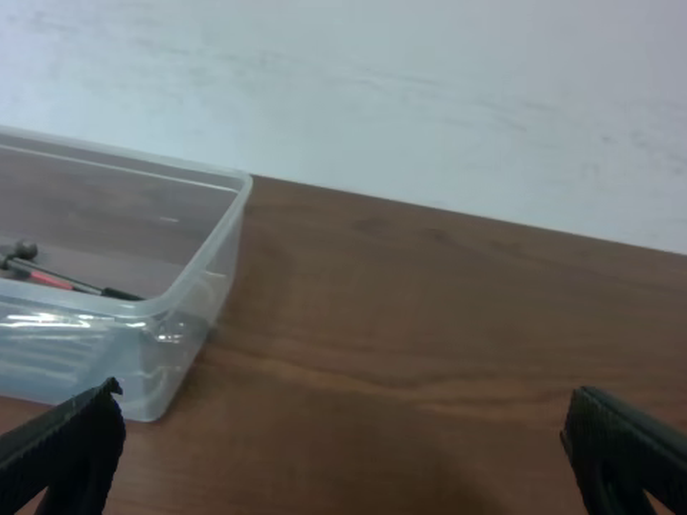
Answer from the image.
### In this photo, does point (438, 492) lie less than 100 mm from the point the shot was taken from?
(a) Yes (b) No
b

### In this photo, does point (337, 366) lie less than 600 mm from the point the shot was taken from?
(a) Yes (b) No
a

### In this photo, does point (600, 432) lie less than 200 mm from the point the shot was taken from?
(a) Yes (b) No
a

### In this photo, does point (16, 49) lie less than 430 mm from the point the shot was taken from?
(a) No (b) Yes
a

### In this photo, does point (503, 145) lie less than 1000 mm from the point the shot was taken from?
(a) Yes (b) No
a

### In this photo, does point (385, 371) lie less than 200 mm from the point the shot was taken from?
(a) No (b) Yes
a

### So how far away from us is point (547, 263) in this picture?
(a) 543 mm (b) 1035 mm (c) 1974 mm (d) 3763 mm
a

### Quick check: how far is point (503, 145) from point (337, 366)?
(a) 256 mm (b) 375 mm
b

